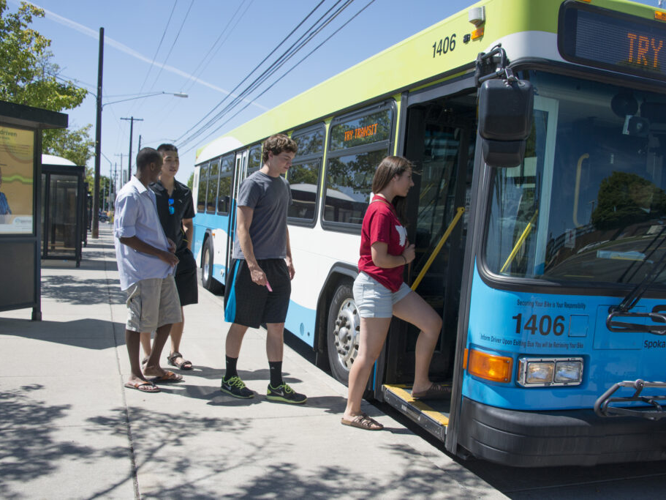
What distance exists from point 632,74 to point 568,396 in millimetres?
1855

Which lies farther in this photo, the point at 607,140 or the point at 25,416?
the point at 25,416

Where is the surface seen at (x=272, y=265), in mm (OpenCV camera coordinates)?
(-482, 122, 4753)

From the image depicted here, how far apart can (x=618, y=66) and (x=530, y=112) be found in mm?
789

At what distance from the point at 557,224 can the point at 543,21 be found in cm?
110

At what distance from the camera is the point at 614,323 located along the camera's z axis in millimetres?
3347

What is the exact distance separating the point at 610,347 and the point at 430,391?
4.35 ft

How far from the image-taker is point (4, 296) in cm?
730

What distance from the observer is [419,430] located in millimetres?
4700

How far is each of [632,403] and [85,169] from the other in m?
15.5

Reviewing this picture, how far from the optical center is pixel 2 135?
7.22 metres

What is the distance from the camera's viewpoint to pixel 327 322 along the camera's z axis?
18.7 ft

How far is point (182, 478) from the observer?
3.48 metres

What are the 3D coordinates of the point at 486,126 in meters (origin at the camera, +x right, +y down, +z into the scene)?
(0.79, -0.64, 3.11)

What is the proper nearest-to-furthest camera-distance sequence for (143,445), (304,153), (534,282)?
(534,282), (143,445), (304,153)

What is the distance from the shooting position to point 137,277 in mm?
4818

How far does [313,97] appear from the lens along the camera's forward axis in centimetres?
640

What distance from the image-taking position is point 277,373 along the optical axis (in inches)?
193

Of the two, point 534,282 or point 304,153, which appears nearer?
point 534,282

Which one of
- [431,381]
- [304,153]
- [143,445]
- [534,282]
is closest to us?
[534,282]

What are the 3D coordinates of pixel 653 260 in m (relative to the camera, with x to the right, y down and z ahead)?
(1.86, 0.06, 3.49)

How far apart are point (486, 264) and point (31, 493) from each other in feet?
9.05
